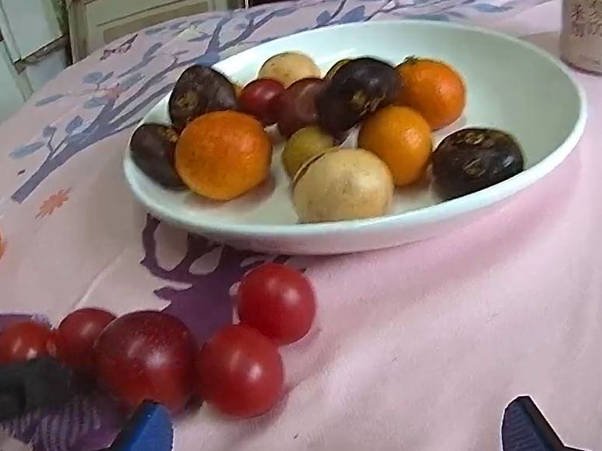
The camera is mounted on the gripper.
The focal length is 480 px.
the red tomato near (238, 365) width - 3.0 cm
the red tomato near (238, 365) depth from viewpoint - 14.7 cm
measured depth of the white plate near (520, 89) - 26.3 cm
